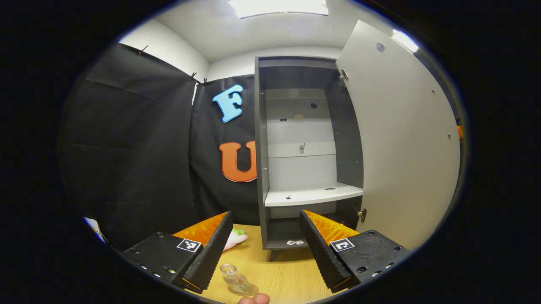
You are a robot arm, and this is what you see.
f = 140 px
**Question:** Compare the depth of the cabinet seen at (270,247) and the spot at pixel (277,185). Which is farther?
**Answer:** The spot at pixel (277,185).

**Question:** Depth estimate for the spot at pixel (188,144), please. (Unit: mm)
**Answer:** 859 mm.

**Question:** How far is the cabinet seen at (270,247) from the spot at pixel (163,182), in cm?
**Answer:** 73.8 cm.

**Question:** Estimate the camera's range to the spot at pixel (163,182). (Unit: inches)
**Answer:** 25.2 in.

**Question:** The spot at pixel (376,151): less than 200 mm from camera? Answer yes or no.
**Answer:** No.

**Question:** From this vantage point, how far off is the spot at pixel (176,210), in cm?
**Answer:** 67.4 cm.

